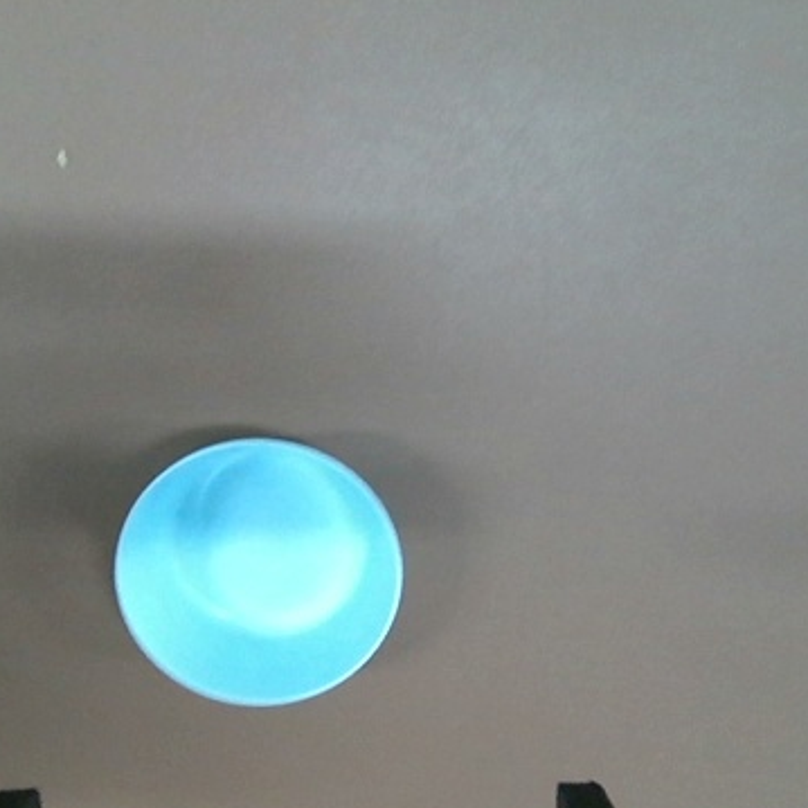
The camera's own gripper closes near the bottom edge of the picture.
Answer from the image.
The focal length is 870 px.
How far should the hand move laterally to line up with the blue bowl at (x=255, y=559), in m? Measured left/right from the fingertips, the blue bowl sits 0.035 m left.
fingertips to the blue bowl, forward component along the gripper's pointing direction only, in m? The gripper's remaining advance to be level with the blue bowl is 0.241 m.
